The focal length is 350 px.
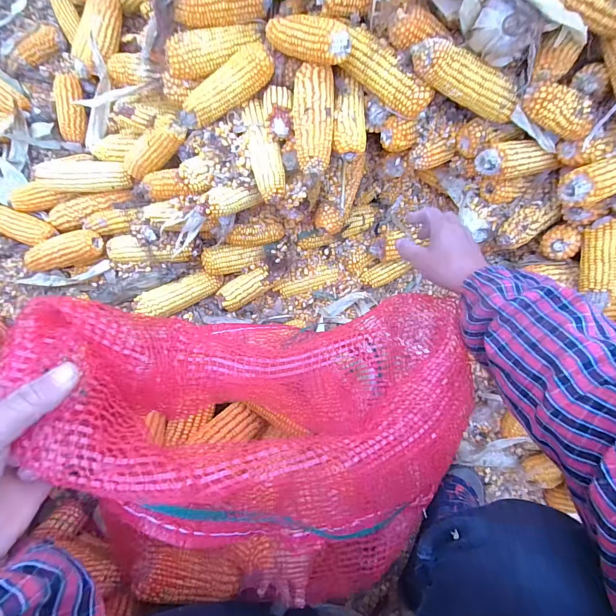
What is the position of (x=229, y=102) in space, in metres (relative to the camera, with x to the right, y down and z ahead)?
(-0.108, -0.283, 0.482)

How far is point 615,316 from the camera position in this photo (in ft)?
1.696

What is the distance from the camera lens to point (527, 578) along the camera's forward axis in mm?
250

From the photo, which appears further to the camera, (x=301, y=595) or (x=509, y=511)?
(x=301, y=595)

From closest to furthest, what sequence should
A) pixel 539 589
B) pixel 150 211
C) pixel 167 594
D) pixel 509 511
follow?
pixel 539 589 < pixel 509 511 < pixel 167 594 < pixel 150 211

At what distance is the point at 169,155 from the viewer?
1.759 ft

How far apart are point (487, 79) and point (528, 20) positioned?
0.078 m

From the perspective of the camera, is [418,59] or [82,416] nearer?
[82,416]

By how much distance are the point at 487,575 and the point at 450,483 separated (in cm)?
34.7

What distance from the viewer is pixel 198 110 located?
48.5 cm

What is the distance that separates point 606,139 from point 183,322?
564mm

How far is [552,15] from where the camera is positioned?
33.9cm

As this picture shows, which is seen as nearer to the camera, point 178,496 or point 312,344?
point 178,496

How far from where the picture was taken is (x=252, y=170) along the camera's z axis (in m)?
0.501

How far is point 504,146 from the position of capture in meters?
0.468

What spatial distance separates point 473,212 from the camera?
0.539 metres

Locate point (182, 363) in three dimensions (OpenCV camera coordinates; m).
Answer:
(-0.109, 0.048, 0.304)

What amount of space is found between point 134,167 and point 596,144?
64.8 centimetres

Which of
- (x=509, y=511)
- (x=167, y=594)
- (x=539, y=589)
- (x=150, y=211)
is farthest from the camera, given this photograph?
(x=150, y=211)

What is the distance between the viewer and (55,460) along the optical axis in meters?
0.196

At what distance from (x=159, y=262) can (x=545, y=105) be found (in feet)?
1.956

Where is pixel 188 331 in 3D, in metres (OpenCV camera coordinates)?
(-0.111, 0.022, 0.325)

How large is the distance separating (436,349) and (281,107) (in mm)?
370
